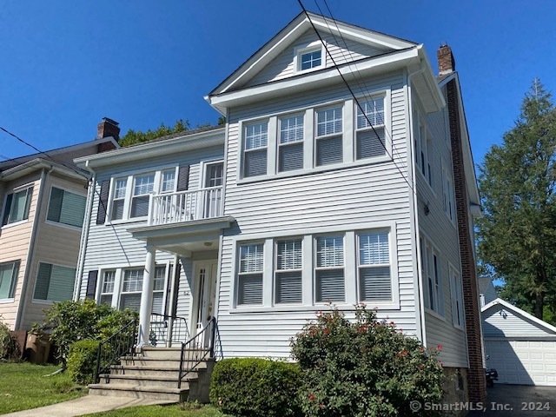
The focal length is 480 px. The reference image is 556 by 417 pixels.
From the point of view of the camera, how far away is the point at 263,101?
39.1 feet

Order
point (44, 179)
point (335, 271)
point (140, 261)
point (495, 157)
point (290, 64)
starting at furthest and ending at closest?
1. point (495, 157)
2. point (44, 179)
3. point (140, 261)
4. point (290, 64)
5. point (335, 271)

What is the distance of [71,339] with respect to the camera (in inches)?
515

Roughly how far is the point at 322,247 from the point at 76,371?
6.22m

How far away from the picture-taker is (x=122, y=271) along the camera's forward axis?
15.0 metres

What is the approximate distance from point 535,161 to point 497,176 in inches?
118

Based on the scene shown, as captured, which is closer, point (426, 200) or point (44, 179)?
point (426, 200)

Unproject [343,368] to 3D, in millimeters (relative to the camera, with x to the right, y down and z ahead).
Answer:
(1113, 2719, 8164)

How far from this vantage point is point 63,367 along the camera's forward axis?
12.9 meters

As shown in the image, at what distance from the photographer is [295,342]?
30.7ft

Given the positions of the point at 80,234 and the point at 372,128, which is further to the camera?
the point at 80,234

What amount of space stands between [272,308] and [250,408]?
2.28 metres

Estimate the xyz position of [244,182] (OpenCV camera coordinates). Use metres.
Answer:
(-0.80, -0.63, 11.52)

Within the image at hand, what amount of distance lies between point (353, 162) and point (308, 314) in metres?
3.37

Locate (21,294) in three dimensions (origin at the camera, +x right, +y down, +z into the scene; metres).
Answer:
(-9.08, 3.06, 17.03)

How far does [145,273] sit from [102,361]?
7.76ft

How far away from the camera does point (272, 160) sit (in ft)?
37.3

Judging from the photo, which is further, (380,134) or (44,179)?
(44,179)

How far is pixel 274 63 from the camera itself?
40.4 ft

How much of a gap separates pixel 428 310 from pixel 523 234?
100 feet

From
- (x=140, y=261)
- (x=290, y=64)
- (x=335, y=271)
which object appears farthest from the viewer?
(x=140, y=261)

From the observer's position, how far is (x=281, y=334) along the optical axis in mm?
9984

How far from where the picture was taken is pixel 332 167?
1062 centimetres
